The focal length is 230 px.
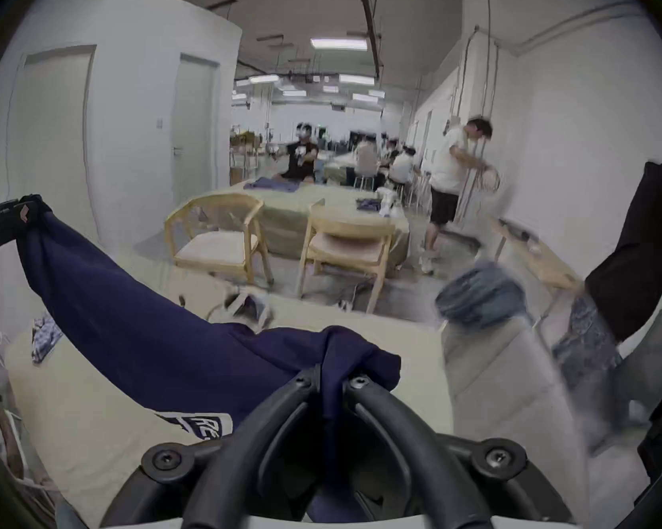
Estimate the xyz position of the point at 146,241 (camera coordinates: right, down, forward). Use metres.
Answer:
(-2.144, -0.281, 2.059)

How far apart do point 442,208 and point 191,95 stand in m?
3.493

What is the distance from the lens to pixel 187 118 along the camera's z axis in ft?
7.397

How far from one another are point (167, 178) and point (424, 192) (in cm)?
419.1

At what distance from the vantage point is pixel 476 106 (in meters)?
2.138

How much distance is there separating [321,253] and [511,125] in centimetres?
297.3

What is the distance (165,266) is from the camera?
97.2 centimetres

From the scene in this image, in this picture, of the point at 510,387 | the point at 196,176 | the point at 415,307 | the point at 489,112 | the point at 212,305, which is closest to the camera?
the point at 510,387

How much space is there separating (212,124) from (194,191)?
42.97 inches

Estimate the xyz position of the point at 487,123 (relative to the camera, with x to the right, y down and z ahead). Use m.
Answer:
(1.480, -1.361, 1.541)

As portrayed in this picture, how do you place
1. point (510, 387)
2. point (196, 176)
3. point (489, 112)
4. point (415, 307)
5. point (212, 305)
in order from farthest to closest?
point (196, 176), point (489, 112), point (415, 307), point (212, 305), point (510, 387)

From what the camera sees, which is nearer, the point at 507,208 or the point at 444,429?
the point at 444,429

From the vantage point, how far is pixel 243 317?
0.706 metres

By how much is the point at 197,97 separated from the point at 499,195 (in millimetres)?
4303

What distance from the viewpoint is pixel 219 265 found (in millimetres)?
1095

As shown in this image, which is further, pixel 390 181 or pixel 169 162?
pixel 390 181

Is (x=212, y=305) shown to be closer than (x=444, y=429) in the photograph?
No

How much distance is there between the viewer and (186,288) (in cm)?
86.0

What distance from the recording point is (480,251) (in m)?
2.721

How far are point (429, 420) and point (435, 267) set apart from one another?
6.445ft

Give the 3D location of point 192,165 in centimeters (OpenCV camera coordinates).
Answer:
(-201.3, -144.4, 269.2)

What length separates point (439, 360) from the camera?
2.265 feet

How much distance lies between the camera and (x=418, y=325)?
84.0 cm
